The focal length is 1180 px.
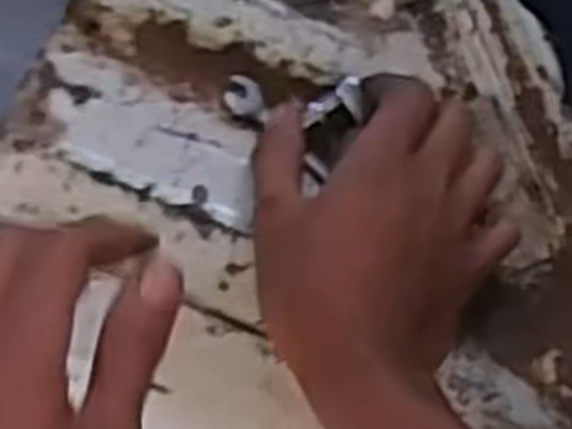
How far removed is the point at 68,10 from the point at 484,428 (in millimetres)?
284

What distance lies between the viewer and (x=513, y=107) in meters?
0.606

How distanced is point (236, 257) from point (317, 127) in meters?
0.089

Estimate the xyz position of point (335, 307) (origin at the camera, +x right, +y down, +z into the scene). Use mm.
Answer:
(21, 39, 493)

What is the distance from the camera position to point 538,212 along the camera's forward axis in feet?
1.971

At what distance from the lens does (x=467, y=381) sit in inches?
21.79

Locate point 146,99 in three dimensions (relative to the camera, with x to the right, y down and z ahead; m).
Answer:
(-0.066, -0.054, 0.570)

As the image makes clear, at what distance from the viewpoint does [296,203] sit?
20.11 inches

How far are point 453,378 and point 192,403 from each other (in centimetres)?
12.2

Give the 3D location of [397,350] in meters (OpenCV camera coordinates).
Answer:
(0.047, 0.057, 0.489)

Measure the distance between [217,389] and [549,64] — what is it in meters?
0.238

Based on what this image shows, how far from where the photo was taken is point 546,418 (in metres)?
0.580

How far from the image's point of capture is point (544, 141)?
60.5cm

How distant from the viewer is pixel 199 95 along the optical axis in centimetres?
58.1

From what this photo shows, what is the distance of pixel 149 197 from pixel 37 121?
2.42 inches

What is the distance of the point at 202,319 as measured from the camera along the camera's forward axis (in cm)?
53.9

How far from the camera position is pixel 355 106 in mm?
578

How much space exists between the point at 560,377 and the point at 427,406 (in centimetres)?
15.9
